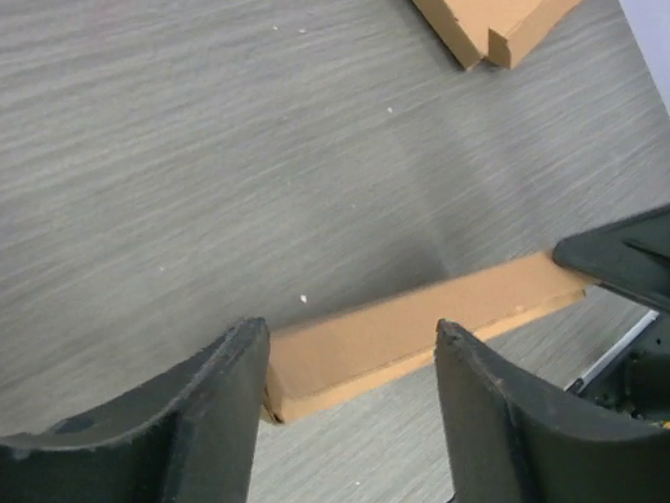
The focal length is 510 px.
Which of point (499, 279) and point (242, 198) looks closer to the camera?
point (499, 279)

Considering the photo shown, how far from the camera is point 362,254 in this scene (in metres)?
0.38

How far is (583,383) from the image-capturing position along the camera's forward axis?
0.45m

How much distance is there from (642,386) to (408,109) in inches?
12.81

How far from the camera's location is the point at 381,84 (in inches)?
16.48

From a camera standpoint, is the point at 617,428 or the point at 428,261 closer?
the point at 617,428

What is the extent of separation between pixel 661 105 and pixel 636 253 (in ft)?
1.42

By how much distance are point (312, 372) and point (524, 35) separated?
0.42m

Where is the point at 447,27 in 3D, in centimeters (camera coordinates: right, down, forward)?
(9.5, -18.9, 42.9)

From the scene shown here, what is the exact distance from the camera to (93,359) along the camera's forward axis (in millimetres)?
300

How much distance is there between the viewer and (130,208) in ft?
1.06

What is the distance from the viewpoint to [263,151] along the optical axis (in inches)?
14.41

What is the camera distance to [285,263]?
0.36m

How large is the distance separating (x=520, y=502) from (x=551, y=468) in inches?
0.58

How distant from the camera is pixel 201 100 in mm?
354

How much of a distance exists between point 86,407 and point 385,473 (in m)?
0.20

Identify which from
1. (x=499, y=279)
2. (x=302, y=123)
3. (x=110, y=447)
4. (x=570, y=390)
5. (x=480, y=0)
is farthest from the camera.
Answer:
(x=480, y=0)

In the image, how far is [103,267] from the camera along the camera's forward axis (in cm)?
31.1

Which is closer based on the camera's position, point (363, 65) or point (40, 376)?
point (40, 376)

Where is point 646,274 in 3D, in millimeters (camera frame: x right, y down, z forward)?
(159, 12, 251)

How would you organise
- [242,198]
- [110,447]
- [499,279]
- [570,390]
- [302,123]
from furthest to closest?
[570,390], [302,123], [242,198], [499,279], [110,447]

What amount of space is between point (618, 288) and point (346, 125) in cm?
22.7

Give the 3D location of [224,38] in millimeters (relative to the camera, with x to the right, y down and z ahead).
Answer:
(-78, -151, 369)
